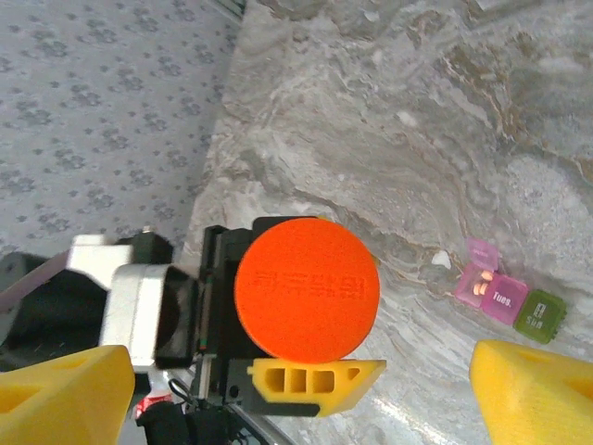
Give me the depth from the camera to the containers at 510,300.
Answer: 13 inches or so.
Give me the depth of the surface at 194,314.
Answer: 8 inches or so.
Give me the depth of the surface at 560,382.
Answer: 3 inches or so.
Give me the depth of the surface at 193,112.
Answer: 31 inches or so.
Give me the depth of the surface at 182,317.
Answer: 8 inches or so.
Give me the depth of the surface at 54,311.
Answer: 7 inches or so.
